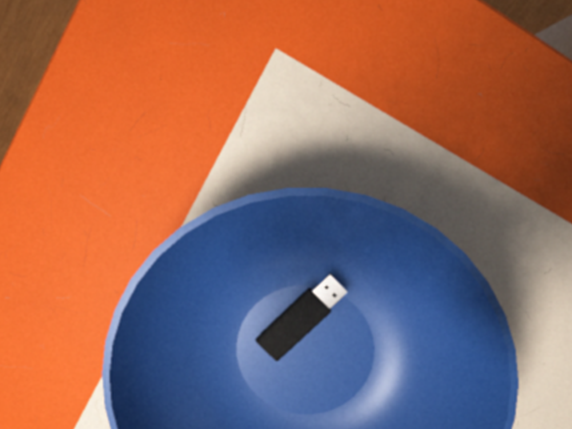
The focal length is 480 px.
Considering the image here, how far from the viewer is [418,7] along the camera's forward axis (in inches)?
8.61

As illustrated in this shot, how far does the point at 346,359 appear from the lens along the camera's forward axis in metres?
0.233

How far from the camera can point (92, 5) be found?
22.4 cm

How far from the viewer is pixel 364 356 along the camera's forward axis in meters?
0.233

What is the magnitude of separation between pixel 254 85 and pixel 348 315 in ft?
0.383

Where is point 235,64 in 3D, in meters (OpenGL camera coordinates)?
(-0.023, 0.067, -0.224)

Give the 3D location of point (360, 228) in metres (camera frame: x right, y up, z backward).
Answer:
(0.031, -0.006, -0.203)

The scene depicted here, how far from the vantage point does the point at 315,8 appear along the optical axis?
8.67 inches

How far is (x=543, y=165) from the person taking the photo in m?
0.224

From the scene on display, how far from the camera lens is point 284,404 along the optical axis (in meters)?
0.237

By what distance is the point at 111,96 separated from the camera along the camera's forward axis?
22.8 centimetres
